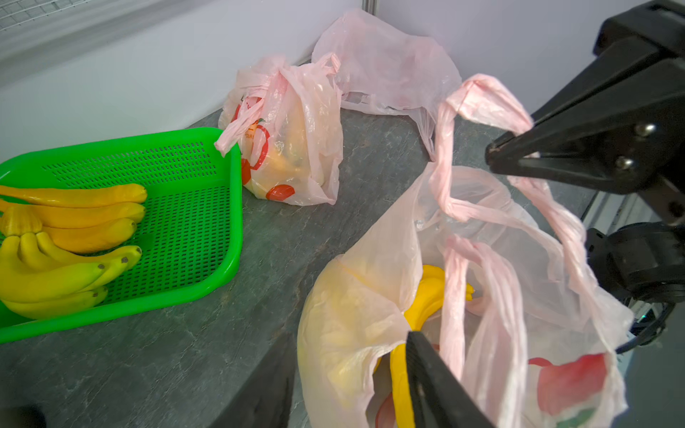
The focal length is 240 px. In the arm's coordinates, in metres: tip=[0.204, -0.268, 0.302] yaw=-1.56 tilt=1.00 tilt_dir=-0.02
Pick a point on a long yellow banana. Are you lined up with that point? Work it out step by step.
Long yellow banana: pixel (79, 277)
Going straight down, the gripper lands at: (339, 358)
Offset right in the image ≈ -0.315 m
Offset up in the image ≈ 0.080 m
Image right, in the arm's axes = (cos(yaw), sin(yaw)) = (cos(-1.56), sin(-1.56)) = (0.011, -1.000)
Image up, in the arm's axes = (-sin(yaw), cos(yaw)) = (1.000, 0.011)
Move = offset right × image right + offset up × image up = -0.315 × (0.011, -1.000) + 0.080 × (1.000, 0.011) = (0.077, 0.316) m
New position = tip + move = (0.204, -0.268) + (0.077, 0.316) = (0.281, 0.048) m
Length of the move = √(0.077² + 0.316²) = 0.325 m
Lined up (within 0.02 m)? 0.325 ≥ 0.02, so no
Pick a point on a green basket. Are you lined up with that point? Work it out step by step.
Green basket: pixel (189, 234)
Going straight down, the gripper lands at: (339, 358)
Offset right in the image ≈ -0.261 m
Offset up in the image ≈ 0.177 m
Image right, in the arm's axes = (cos(yaw), sin(yaw)) = (cos(-1.56), sin(-1.56)) = (0.011, -1.000)
Image up, in the arm's axes = (-sin(yaw), cos(yaw)) = (1.000, 0.011)
Move = offset right × image right + offset up × image up = -0.261 × (0.011, -1.000) + 0.177 × (1.000, 0.011) = (0.174, 0.263) m
New position = tip + move = (0.204, -0.268) + (0.174, 0.263) = (0.378, -0.005) m
Length of the move = √(0.174² + 0.263²) = 0.315 m
Lined up (within 0.02 m)? 0.315 ≥ 0.02, so no
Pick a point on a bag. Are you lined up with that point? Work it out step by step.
Bag: pixel (279, 118)
Going straight down, the gripper lands at: (339, 358)
Offset right in the image ≈ -0.098 m
Offset up in the image ≈ 0.308 m
Image right, in the arm's axes = (cos(yaw), sin(yaw)) = (cos(-1.56), sin(-1.56)) = (0.011, -1.000)
Image up, in the arm's axes = (-sin(yaw), cos(yaw)) = (1.000, 0.011)
Move = offset right × image right + offset up × image up = -0.098 × (0.011, -1.000) + 0.308 × (1.000, 0.011) = (0.307, 0.101) m
New position = tip + move = (0.204, -0.268) + (0.307, 0.101) = (0.511, -0.167) m
Length of the move = √(0.307² + 0.101²) = 0.323 m
Lined up (within 0.02 m)? 0.323 ≥ 0.02, so no
